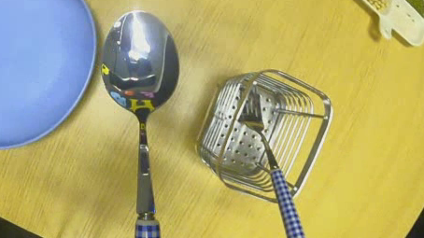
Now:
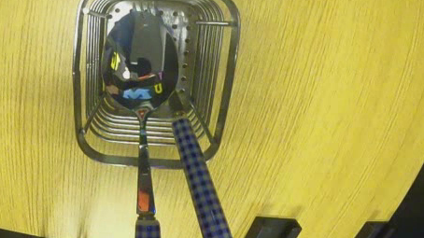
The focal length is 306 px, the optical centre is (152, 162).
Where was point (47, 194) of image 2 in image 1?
[109, 217]
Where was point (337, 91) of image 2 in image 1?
[351, 178]
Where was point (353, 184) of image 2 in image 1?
out of view
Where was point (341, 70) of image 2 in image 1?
[357, 163]
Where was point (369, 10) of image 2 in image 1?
[387, 122]
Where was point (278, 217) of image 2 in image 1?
out of view
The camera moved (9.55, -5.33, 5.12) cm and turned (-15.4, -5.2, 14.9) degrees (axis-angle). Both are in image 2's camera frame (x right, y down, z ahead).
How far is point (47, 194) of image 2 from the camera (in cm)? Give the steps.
In image 1: (109, 217)
Lens distortion: too large to triangulate
Depth by eye ~ 29.9 cm
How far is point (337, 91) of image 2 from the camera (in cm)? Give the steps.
In image 1: (351, 178)
Lens distortion: too large to triangulate
Depth by eye ~ 24.7 cm
